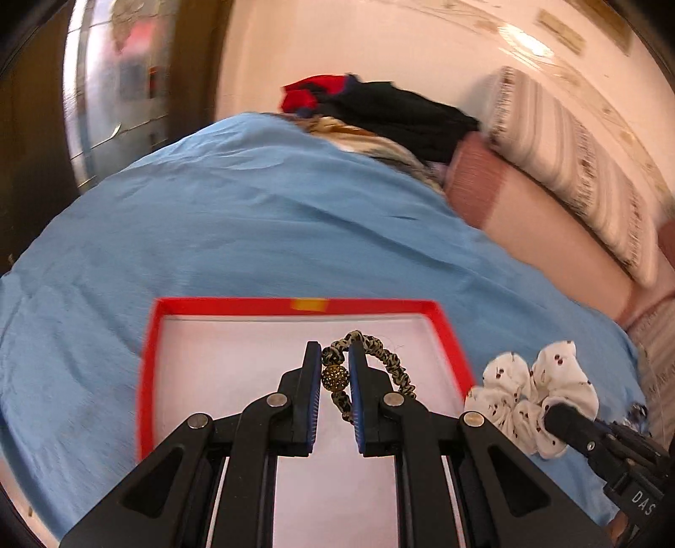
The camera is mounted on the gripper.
> Can you tell how far the spot at pixel <258, 319> is from the camera? Roughly is fine. Answer in a sentence.
As far as I can tell, the spot at pixel <258, 319> is 208mm from the camera.
> I'd like to know the distance between the spot at pixel <452, 305> and the spot at pixel <533, 240>. Roughly is fine. Answer in a sentence.
The direct distance between the spot at pixel <452, 305> and the spot at pixel <533, 240> works out to 375mm.
> How far does the spot at pixel <533, 240> lie from the point of view of this shot? Roughly is fine. Answer in a sentence.
From where the picture was taken, the spot at pixel <533, 240> is about 468mm away.
> I'd like the distance from the camera to the spot at pixel <185, 87>. Roughly is fine. Answer in a sentence.
Looking through the camera, the spot at pixel <185, 87> is about 571mm away.
> How far does the spot at pixel <132, 377> lie from the point of view of this shot? Roughly is fine. Answer in a sentence.
In this image, the depth of the spot at pixel <132, 377> is roughly 146mm.
> How far from the camera would you say the spot at pixel <301, 130> is? Roughly is fine. Answer in a sentence.
The spot at pixel <301, 130> is at a depth of 463mm.
> depth from camera for the spot at pixel <452, 305>
Roughly is fine. Answer in a sentence.
From where the picture was taken, the spot at pixel <452, 305> is about 305mm away.
> The spot at pixel <301, 130> is how far from the spot at pixel <258, 319>? Roughly is fine. Answer in a sentence.
As the crow flies, the spot at pixel <258, 319> to the spot at pixel <301, 130> is 427mm.
